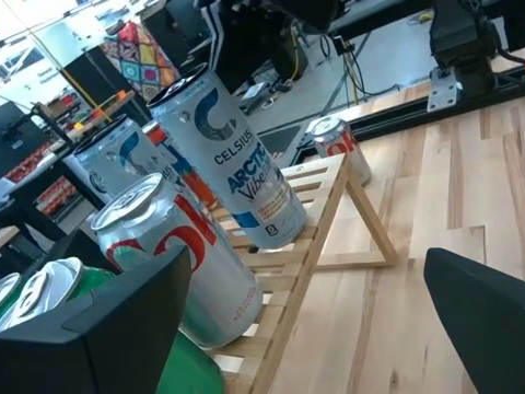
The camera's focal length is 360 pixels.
1. Given the gripper's current pointing direction, how far ahead of the fingertips is the lid seen at (128,204)?
10.9 cm.
2. sideways move needed to align with the lid seen at (128,204)?
10.3 cm left.
3. In the wrist image, what vertical offset does the tall white canned beverage seen at (197,113) have from the end effector's pointing axis?
3.0 cm up.
4. Along the gripper's pointing direction, would the tall white canned beverage seen at (197,113) lie beyond a 8 cm advance? Yes or no?
Yes.
5. Does the tall white canned beverage seen at (197,113) lie on the left-hand or right-hand side of the gripper?
Left.
